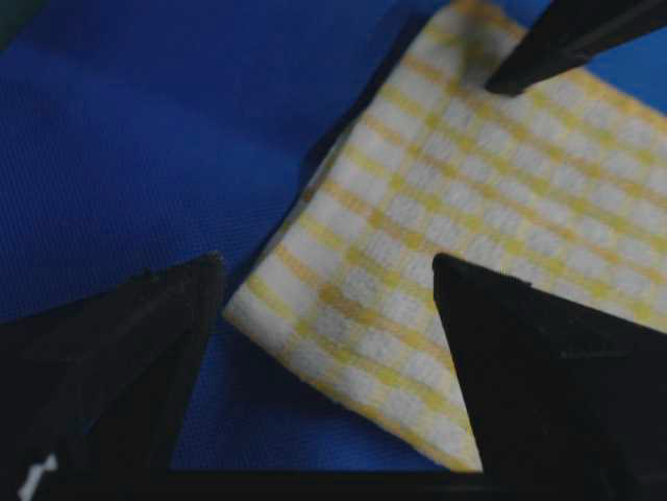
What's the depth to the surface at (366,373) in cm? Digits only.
18.5
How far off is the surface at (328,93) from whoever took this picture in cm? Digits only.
22.9
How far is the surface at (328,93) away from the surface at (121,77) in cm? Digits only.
7.2
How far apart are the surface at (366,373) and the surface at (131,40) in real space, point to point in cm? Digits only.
14.5
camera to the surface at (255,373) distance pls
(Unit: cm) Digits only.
19.4
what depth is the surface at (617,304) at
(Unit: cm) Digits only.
19.9
